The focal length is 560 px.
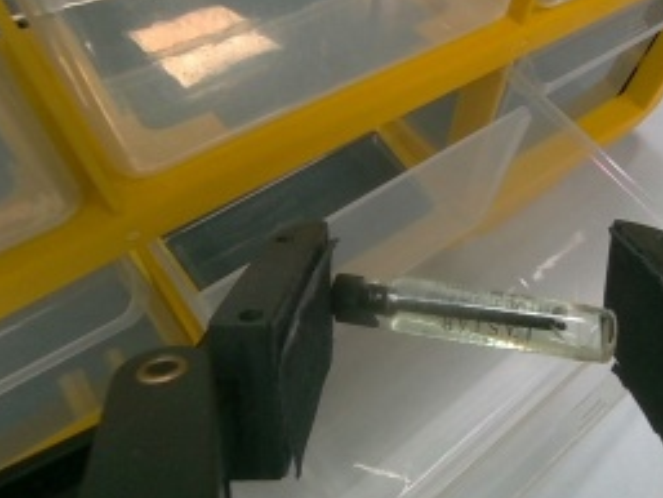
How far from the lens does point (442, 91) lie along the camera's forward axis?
158 millimetres

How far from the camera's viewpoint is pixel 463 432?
0.217 metres

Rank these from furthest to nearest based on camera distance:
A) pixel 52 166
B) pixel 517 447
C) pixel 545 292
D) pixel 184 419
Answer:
pixel 545 292 → pixel 517 447 → pixel 52 166 → pixel 184 419

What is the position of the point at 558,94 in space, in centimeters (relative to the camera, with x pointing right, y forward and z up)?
(9.9, 23.0, 6.8)

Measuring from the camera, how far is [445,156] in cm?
16.0

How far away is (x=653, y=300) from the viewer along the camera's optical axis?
71 millimetres

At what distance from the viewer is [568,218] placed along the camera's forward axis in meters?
0.264

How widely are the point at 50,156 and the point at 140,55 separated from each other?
0.083 feet

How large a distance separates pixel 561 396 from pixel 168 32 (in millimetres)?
197

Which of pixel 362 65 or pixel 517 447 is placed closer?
pixel 362 65

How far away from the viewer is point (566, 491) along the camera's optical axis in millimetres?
206

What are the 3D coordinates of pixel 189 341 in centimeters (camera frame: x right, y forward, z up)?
(-4.4, 19.0, -3.0)

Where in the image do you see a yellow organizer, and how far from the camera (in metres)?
(256, 153), 0.137 metres

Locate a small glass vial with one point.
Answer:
(475, 316)

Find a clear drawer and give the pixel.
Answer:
[488,241]

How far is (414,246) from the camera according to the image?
20.6 cm

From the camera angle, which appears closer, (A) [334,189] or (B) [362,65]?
(B) [362,65]

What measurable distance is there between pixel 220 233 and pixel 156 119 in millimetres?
135

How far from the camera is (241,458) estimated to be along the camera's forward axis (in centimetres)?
7.3

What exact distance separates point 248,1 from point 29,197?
0.058 meters
